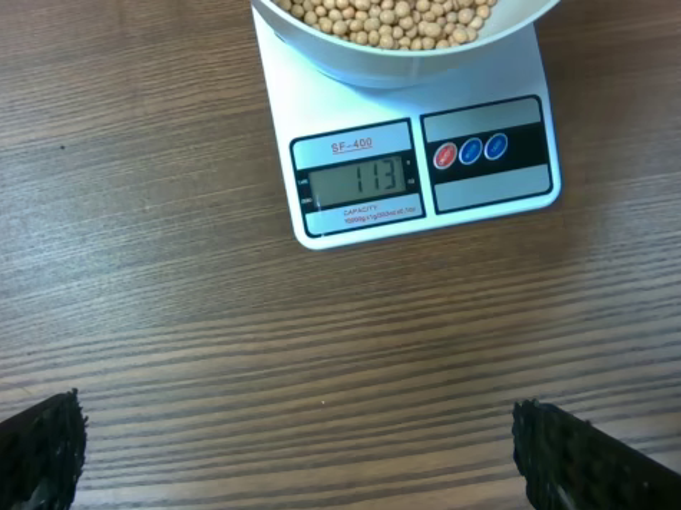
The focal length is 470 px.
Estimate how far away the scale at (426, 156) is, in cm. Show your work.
Actual span ≈ 15.1 cm
Edges: (276, 132), (545, 82)
Span in the image = √((545 − 276)² + (132 − 82)²) = 274 px
Distance from the camera = focal length × actual span / span in the image = 470 × 15.1 / 274 = 25.9 cm
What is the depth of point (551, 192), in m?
0.258
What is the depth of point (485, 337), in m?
0.272
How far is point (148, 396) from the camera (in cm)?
27.3
